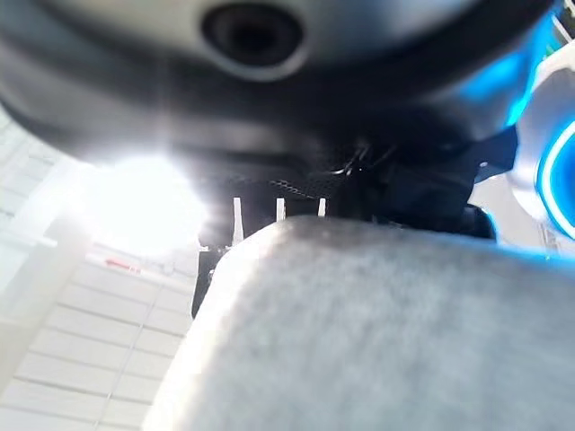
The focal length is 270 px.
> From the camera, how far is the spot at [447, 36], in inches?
roughly 1.8 inches
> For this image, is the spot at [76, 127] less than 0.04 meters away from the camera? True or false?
false
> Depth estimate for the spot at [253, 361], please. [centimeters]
roughly 6.1 centimeters
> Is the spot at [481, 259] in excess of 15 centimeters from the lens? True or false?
false
